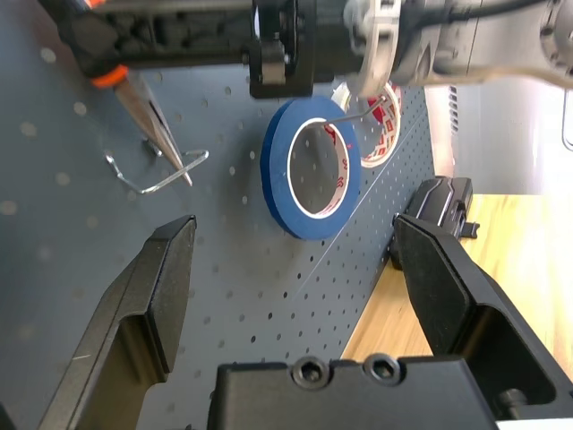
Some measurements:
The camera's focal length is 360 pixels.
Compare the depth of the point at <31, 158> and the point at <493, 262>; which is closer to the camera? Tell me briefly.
Pretty sure it's the point at <31, 158>.
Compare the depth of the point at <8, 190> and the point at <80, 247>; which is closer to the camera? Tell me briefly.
Pretty sure it's the point at <8, 190>.
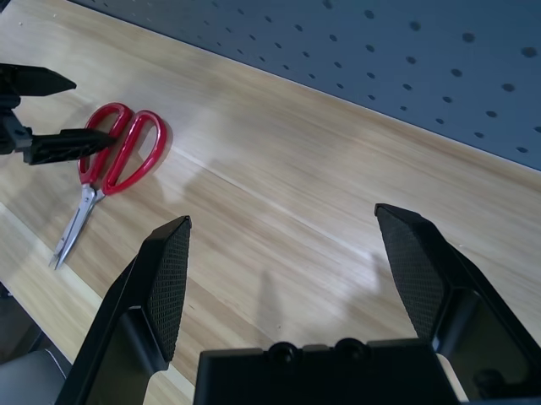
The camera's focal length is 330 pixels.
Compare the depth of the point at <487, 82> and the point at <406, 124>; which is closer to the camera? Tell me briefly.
Pretty sure it's the point at <487, 82>.
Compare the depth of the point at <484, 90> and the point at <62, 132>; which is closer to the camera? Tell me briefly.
Pretty sure it's the point at <484, 90>.
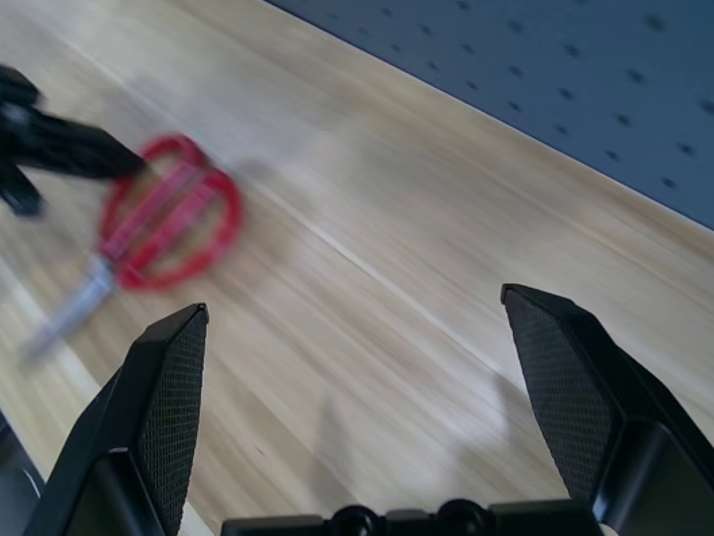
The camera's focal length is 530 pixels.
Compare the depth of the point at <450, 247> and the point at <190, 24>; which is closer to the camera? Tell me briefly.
Pretty sure it's the point at <450, 247>.
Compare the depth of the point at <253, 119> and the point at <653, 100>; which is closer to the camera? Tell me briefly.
Pretty sure it's the point at <653, 100>.
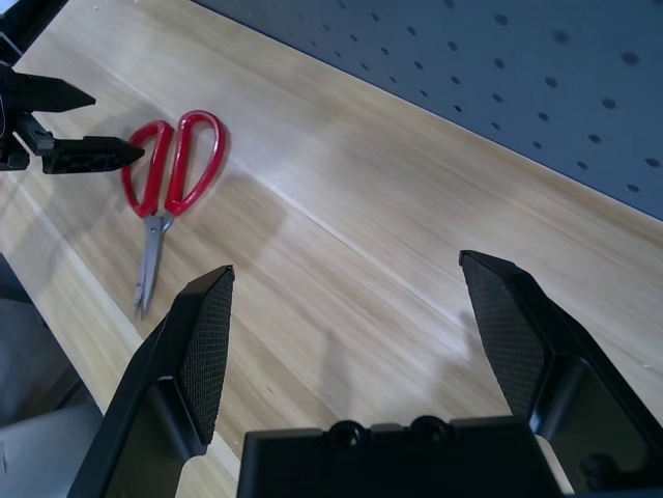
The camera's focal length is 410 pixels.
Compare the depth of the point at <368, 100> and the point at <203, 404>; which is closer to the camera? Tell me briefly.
Pretty sure it's the point at <203, 404>.
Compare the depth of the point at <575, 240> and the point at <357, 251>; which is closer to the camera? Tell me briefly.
Pretty sure it's the point at <575, 240>.
